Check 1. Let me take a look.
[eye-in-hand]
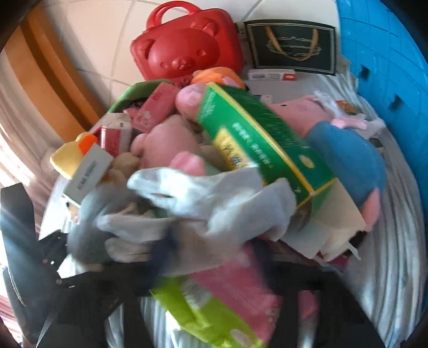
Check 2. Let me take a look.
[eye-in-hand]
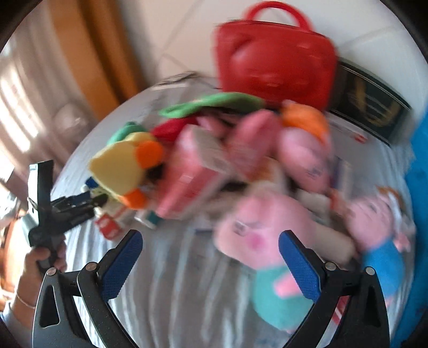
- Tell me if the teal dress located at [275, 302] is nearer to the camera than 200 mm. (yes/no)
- yes
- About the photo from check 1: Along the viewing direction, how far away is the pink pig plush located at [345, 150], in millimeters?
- 109 mm
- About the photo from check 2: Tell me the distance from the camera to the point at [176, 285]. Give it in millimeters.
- 200 mm
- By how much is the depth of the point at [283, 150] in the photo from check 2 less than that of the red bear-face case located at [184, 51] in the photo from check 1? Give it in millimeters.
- 85 mm
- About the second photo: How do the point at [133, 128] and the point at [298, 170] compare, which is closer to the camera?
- the point at [298, 170]
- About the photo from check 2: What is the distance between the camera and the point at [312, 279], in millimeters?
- 61 mm
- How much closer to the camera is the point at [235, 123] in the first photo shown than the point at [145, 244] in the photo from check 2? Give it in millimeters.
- 105 mm
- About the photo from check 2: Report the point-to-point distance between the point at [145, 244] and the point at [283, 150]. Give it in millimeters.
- 257 mm
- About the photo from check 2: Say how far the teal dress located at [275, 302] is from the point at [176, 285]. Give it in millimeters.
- 139 mm
